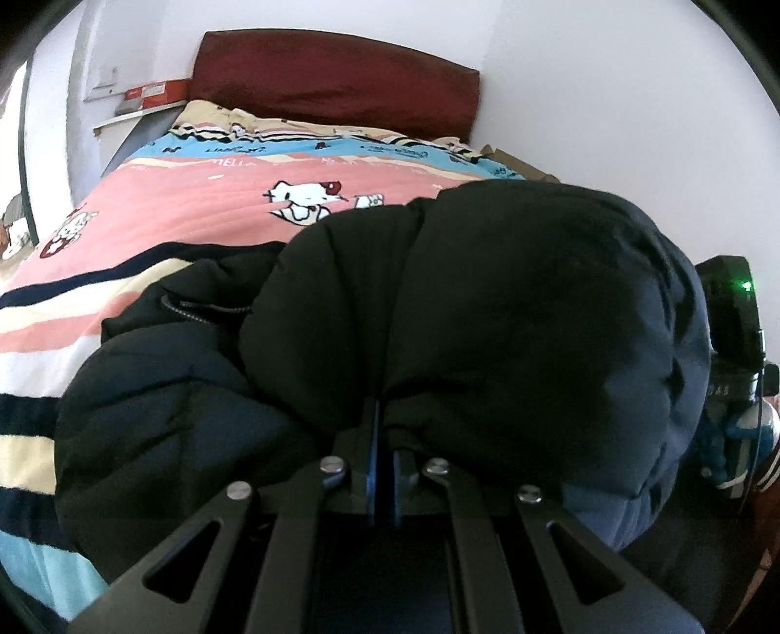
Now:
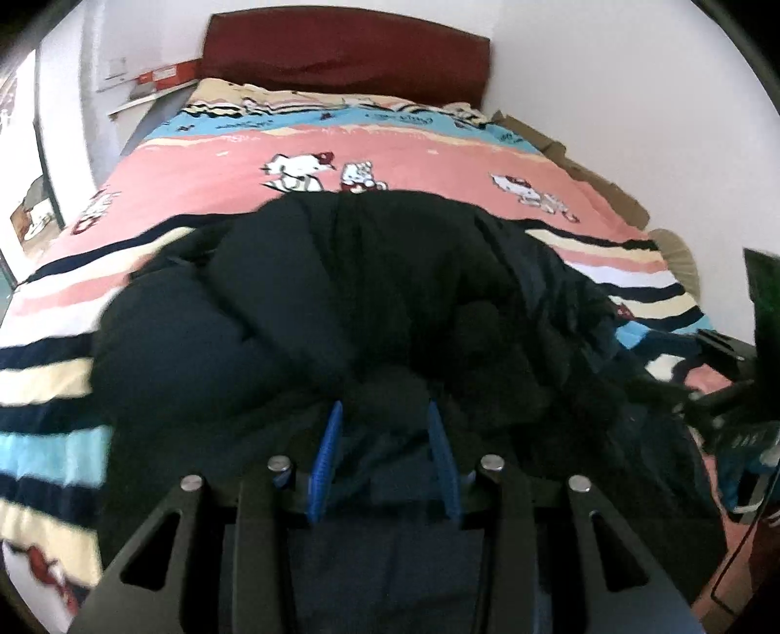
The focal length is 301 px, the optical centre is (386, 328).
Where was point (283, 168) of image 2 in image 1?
[288, 197]
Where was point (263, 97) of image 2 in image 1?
[253, 124]
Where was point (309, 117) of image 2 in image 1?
[303, 146]
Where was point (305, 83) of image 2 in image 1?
[296, 112]
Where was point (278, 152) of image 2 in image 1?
[280, 179]
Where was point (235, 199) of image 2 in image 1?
[236, 228]
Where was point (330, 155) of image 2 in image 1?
[337, 185]
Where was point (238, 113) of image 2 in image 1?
[226, 138]
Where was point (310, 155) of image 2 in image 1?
[316, 184]
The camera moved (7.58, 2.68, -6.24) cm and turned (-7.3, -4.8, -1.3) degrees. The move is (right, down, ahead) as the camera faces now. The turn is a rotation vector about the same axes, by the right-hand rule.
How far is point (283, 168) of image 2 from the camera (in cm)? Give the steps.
Match in image 1: (288, 197)
Lens distortion: too large to triangulate
Depth: about 47.9 cm
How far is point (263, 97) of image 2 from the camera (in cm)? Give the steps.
Match in image 1: (253, 124)
Lens distortion: too large to triangulate
Depth: about 92.1 cm
